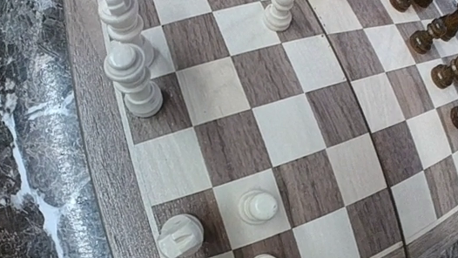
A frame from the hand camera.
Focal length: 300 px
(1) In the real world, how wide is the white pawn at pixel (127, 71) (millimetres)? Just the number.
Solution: 14
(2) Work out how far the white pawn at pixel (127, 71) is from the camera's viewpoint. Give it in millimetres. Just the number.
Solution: 101
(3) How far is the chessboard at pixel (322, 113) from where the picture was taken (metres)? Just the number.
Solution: 0.145
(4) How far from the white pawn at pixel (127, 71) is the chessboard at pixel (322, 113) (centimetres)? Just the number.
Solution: 9.8
